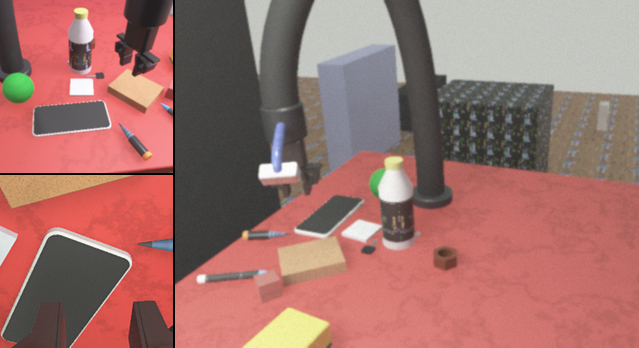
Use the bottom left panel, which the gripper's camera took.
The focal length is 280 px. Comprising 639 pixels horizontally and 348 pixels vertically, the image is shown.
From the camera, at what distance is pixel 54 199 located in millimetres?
204

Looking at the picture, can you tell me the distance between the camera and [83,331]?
0.311 metres

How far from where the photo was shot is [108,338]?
12.52 inches

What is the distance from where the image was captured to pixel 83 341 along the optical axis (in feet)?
1.061
